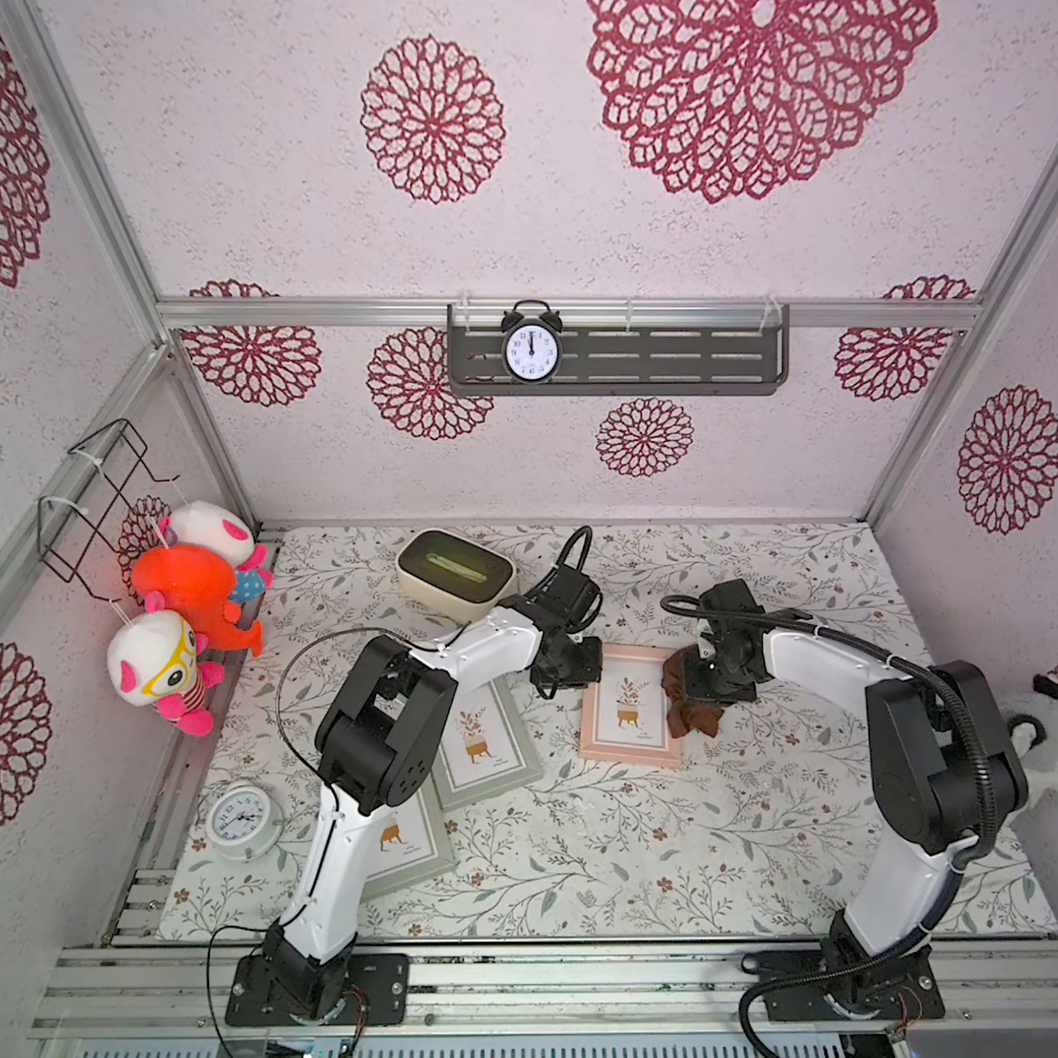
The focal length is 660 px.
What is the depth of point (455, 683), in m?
0.573
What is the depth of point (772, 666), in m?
0.702
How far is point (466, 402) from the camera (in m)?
1.085
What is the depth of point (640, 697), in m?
0.996
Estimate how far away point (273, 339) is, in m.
0.990
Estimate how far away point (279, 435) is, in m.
1.124
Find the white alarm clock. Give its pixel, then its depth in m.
(245, 820), 0.848 m
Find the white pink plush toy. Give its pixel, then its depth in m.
(211, 526), 0.958 m
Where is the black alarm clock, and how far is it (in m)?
(532, 331), 0.907 m
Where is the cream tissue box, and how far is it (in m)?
(440, 575), 1.079 m
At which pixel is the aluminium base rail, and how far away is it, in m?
(1039, 987), 0.771 m
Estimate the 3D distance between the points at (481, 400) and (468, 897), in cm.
74.7
